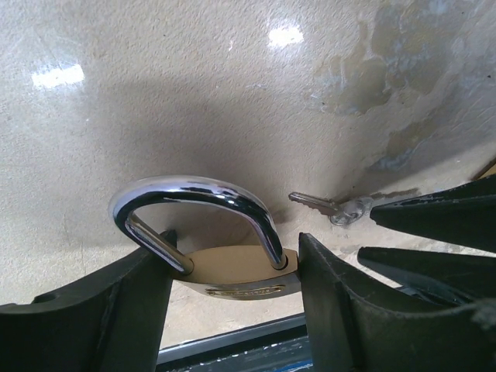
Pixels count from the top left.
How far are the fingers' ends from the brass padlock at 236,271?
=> 0.9 in
